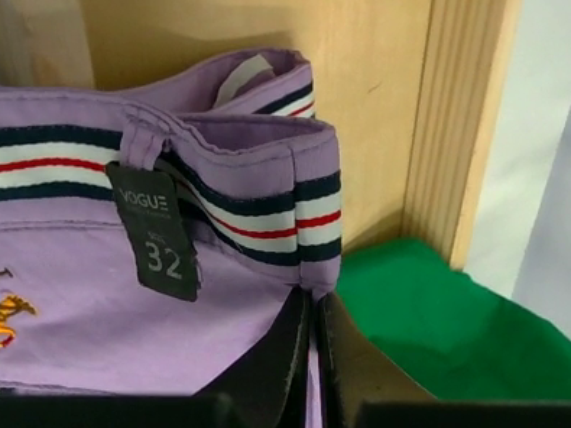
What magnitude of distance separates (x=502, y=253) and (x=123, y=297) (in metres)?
0.430

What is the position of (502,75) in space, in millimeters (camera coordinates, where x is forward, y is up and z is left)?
(300, 74, -117)

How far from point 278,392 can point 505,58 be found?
0.266 m

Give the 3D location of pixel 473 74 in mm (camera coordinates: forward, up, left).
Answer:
(300, 75, -101)

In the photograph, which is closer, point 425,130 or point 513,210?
point 425,130

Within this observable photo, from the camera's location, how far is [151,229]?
5.92 inches

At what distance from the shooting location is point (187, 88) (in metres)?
0.210

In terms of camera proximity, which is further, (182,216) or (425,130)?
(425,130)

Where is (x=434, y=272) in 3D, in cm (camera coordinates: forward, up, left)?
(35.4, -3.7, -9.5)

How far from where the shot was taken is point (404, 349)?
374 mm

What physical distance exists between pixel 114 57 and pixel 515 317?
0.312m

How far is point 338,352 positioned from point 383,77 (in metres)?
0.241

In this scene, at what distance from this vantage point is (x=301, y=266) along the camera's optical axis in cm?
14.1

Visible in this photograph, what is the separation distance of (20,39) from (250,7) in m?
0.113

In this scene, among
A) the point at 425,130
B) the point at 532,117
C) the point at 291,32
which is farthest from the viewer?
the point at 532,117

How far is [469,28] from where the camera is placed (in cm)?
29.2

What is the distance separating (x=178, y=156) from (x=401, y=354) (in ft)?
0.920

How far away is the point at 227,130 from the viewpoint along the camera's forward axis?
144 mm

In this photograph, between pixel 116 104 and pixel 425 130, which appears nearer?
pixel 116 104

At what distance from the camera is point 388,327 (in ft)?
1.196

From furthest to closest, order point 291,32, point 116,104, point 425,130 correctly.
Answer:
point 425,130
point 291,32
point 116,104

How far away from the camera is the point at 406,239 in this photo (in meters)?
0.356

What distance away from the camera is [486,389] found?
0.366 metres
